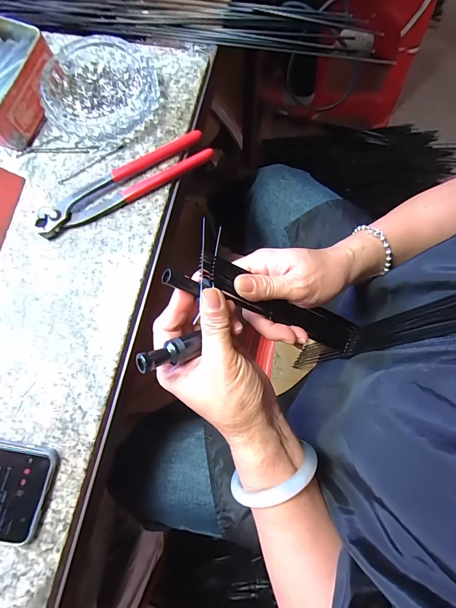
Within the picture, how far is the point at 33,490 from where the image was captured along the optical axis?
267mm

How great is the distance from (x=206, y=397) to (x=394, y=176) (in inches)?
48.71

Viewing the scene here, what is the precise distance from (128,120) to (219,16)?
0.665ft

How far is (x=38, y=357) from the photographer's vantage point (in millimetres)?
302

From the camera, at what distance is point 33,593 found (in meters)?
0.258

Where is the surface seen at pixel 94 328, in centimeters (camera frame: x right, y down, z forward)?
(-13.2, 2.4, 30.6)

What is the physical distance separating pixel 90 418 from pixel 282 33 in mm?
509

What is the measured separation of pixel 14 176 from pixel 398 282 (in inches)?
16.09

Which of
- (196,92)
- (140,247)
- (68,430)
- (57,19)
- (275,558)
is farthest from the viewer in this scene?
(57,19)

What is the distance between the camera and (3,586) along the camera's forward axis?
260 mm

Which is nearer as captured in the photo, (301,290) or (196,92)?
(301,290)

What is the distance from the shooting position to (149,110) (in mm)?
343

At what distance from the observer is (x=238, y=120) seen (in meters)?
1.106

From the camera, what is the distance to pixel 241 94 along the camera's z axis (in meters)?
1.031

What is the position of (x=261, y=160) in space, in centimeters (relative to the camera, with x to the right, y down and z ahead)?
(13.6, -58.7, 127.2)

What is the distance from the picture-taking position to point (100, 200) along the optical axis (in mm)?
338

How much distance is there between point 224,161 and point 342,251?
3.075ft

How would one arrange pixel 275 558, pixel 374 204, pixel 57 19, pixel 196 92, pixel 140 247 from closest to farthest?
pixel 275 558, pixel 140 247, pixel 196 92, pixel 57 19, pixel 374 204

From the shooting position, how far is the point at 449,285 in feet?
0.730

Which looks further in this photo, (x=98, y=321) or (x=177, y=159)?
(x=177, y=159)

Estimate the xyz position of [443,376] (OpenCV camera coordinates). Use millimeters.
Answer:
(130, 44, 187)

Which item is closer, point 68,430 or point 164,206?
point 68,430

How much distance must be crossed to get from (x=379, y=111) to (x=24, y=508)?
1.518 metres
